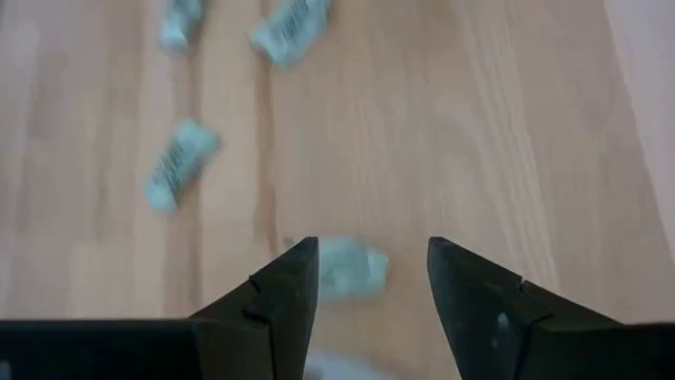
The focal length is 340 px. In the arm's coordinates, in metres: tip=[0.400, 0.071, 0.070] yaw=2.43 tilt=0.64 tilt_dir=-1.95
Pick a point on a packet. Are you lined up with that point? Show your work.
Packet: pixel (350, 266)
Going straight down, the gripper lands at: (393, 257)
Gap right in the picture ≈ -0.022 m
Gap up in the picture ≈ -0.004 m
Picture right, in the arm's axes = (cos(yaw), sin(yaw)) = (cos(2.43), sin(2.43)) = (-0.757, 0.653)
Picture up, in the arm's axes = (-sin(yaw), cos(yaw)) = (-0.653, -0.757)
Move = gap right × picture right + gap up × picture up = -0.022 × (-0.757, 0.653) + (-0.004) × (-0.653, -0.757) = (0.019, -0.011) m
New position = tip + move = (0.400, 0.071) + (0.019, -0.011) = (0.419, 0.060) m
Distance to move = √(0.019² + (-0.011)²) = 0.022 m
Lined up (within 0.02 m)? 0.022 ≥ 0.02, so no
